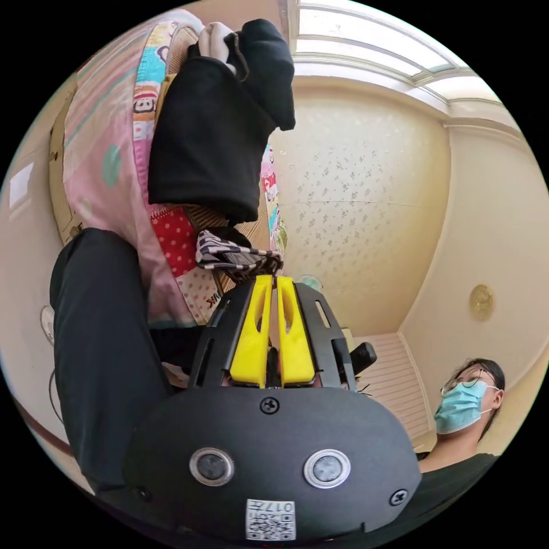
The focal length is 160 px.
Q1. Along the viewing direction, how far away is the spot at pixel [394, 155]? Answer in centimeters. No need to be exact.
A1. 152 centimeters

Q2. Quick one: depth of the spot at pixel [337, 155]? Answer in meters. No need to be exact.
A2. 1.69 meters

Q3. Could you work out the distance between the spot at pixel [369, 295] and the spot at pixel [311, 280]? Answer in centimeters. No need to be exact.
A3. 144 centimeters

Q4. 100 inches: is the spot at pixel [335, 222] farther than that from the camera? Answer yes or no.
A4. No

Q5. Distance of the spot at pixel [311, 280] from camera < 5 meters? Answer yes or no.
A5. Yes

